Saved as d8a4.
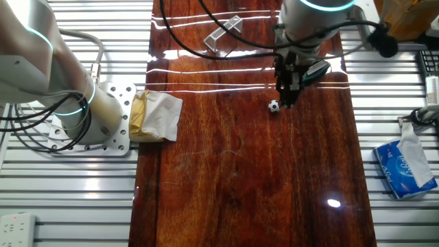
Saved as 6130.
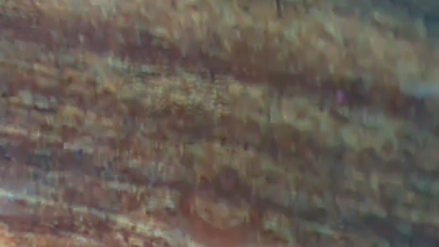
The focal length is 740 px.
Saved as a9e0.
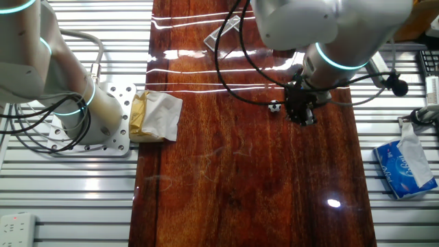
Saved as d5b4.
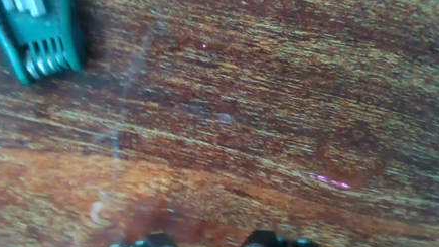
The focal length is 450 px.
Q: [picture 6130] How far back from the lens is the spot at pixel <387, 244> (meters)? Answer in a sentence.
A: I'd say 0.429m.
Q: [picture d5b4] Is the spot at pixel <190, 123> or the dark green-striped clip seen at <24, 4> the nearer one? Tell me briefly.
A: The dark green-striped clip seen at <24, 4>, it seems.
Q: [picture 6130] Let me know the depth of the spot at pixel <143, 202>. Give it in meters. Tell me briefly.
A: Close to 0.402m.
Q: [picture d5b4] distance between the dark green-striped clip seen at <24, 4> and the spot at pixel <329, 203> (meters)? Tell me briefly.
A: approx 0.220m
